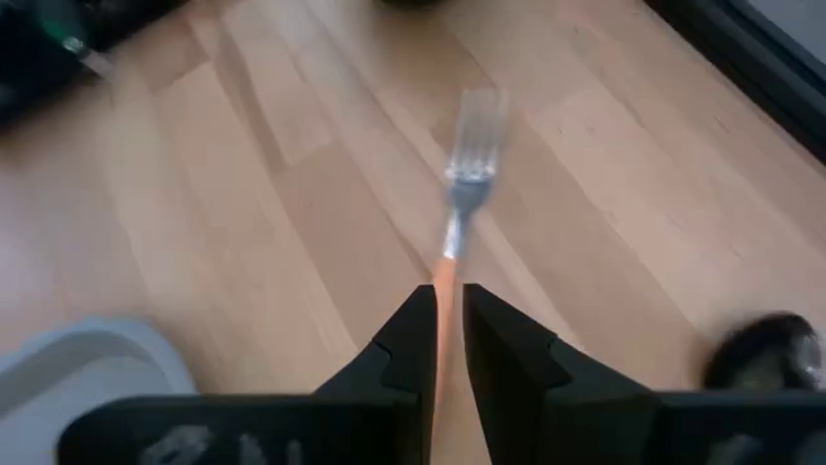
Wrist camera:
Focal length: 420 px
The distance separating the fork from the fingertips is 6.6 inches.
